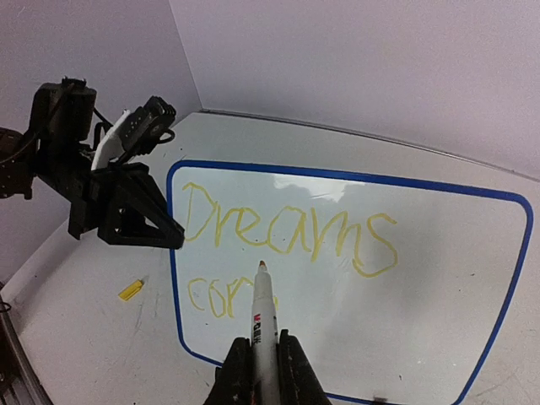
Seen from the camera, the surface at (267, 117) lies at a depth of 74 centimetres.
Seen from the camera, the surface at (397, 370) lies at a depth of 21 centimetres.
Seen from the camera, the surface at (352, 100) lies at a depth of 57 centimetres.
Seen from the camera, the surface at (136, 25) lies at a depth of 59 centimetres.
Seen from the camera, the surface at (299, 197) lies at a depth of 21 centimetres.
Seen from the camera, the surface at (394, 379) lies at a depth of 21 centimetres.
The surface at (324, 333) sits 23 centimetres from the camera.
The segment joining the surface at (136, 25) and the surface at (267, 117) has a length of 43 centimetres.
